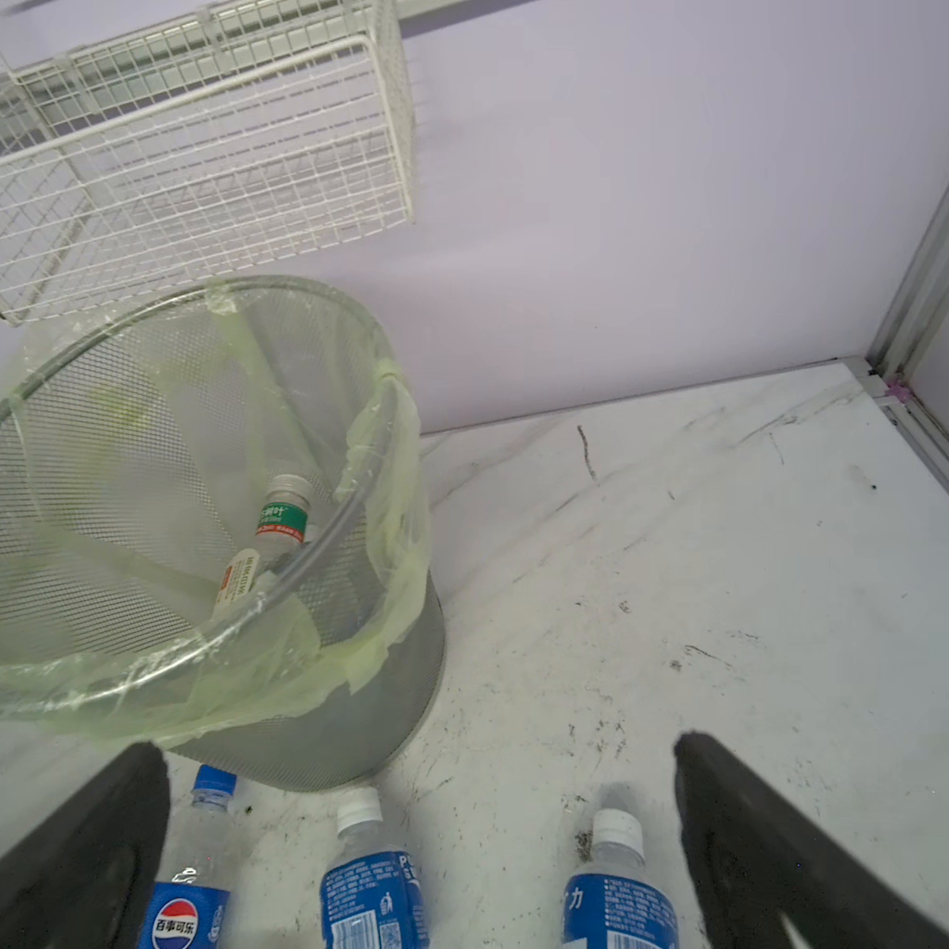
Question: When the POCARI SWEAT bottle at 620,914 and the blue-labelled bottle at 372,891 are slid together sideways, which edge of the POCARI SWEAT bottle at 620,914 makes contact, right or left?
Answer: left

Question: If you rotated the image a full 360 degrees, which side of the blue-labelled bottle at 372,891 would the POCARI SWEAT bottle at 620,914 be on, left or right?
Answer: right

